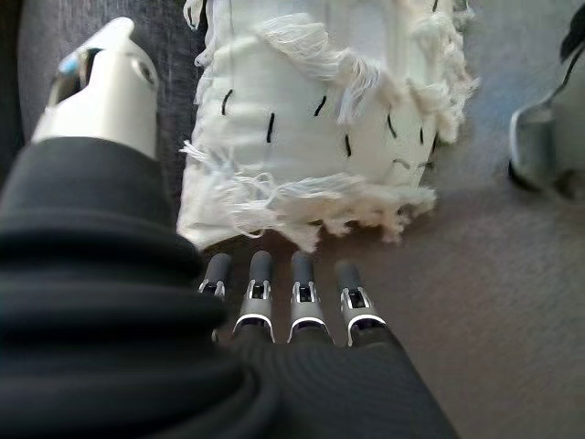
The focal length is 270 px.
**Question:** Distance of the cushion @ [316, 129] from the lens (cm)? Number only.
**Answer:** 22.2

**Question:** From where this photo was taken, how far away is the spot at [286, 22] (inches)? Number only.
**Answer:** 7.7

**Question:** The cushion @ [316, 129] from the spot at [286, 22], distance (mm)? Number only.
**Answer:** 79

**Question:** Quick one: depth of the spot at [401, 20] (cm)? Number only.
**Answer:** 22.8

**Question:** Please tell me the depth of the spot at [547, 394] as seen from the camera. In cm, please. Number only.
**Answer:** 39.1

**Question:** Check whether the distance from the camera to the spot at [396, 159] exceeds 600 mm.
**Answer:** No

